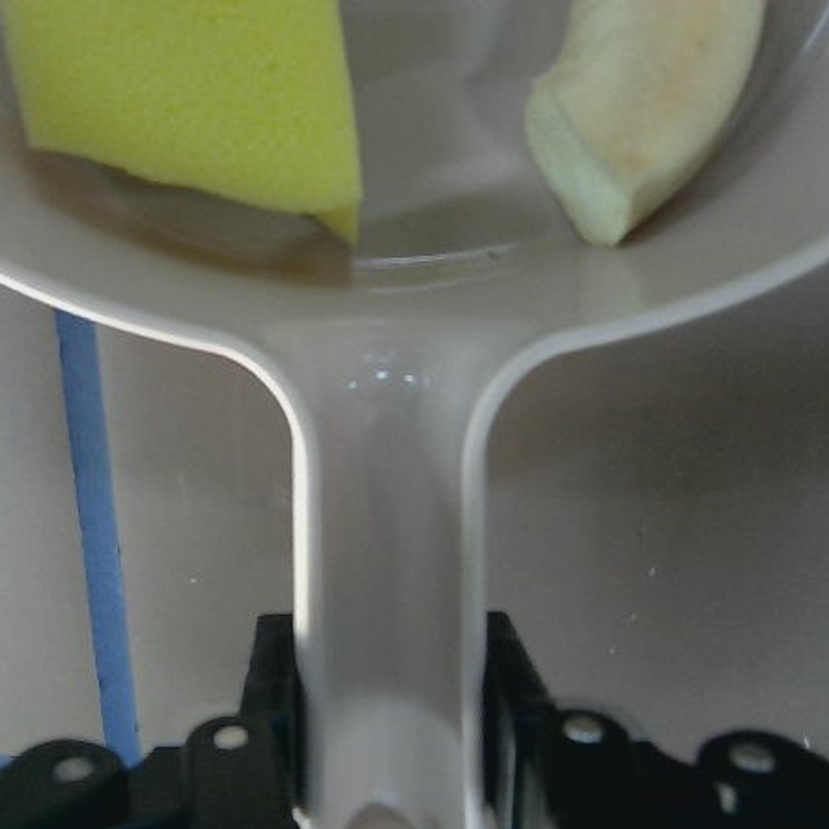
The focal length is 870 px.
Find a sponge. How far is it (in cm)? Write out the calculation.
Location: (219, 98)
Edge pixels: (25, 120), (353, 120)
Apparent size = 353 − 25 = 328 px
True size ≈ 6.5 cm
Depth = focal length × true size ÷ apparent size = 870 × 6.5 ÷ 328 = 17.2 cm
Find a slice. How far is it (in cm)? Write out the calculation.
Location: (630, 111)
Edge pixels: (553, 67), (716, 138)
Apparent size = √((716 − 553)² + (138 − 67)²) = 178 px
True size ≈ 3.5 cm
Depth = focal length × true size ÷ apparent size = 870 × 3.5 ÷ 178 = 17.1 cm
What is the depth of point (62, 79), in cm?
16.8
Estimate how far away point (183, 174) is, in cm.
17.5
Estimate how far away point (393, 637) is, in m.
0.139
